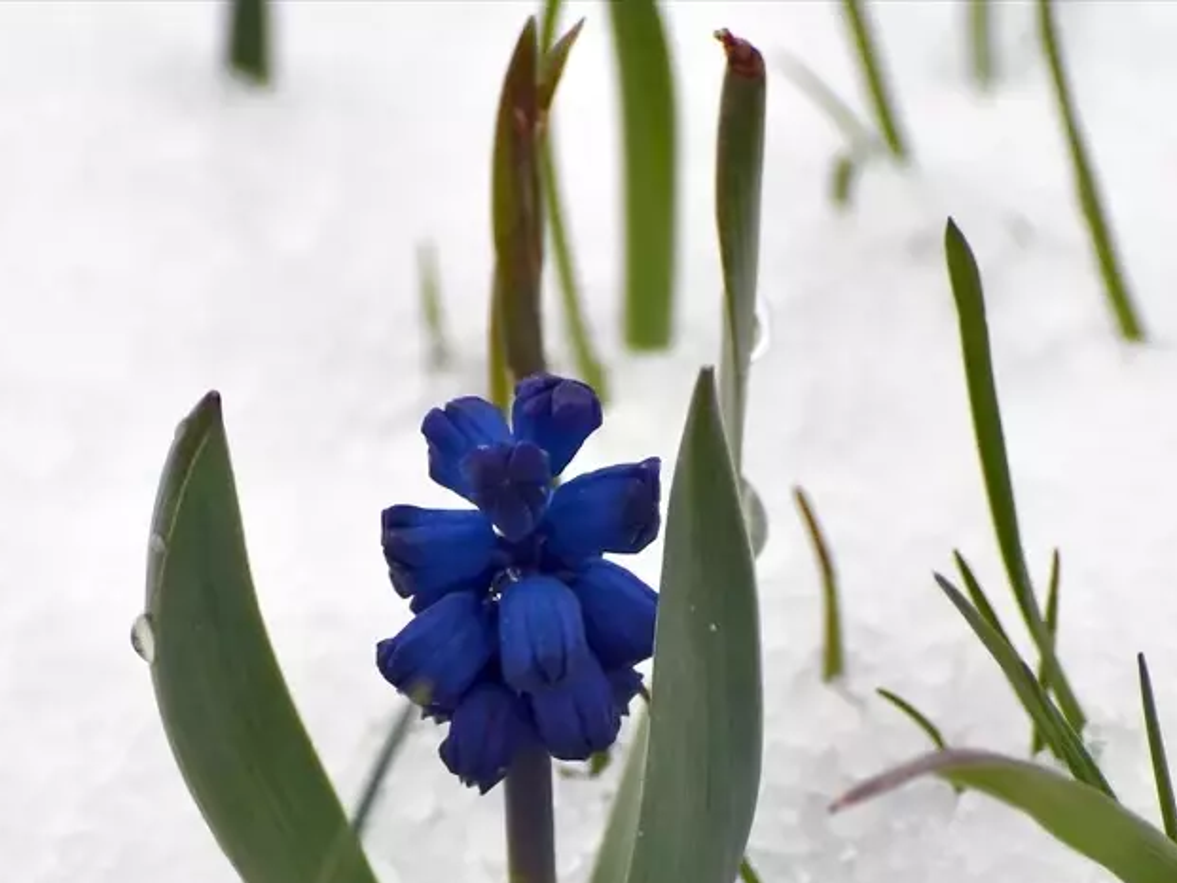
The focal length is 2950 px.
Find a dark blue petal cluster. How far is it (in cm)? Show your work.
Position in the image: (520, 580)
Edge pixels: (493, 785), (533, 376)
Size in pixels = sqrt((533 - 493)^2 + (785 - 376)^2) = 411 px
True size ≈ 2.5 cm
Distance from the camera = focal length * true size / size in pixels = 2950 * 2.5 / 411 = 17.9 cm
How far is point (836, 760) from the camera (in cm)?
23.1
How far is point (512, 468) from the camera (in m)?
0.18
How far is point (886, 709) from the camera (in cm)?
23.5
